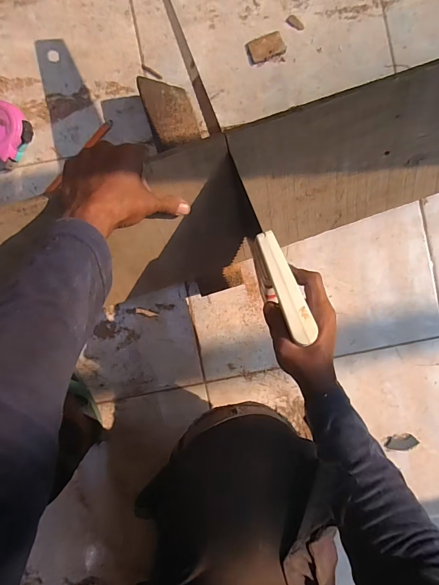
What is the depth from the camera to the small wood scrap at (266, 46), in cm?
57.2
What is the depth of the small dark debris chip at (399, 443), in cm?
57.2
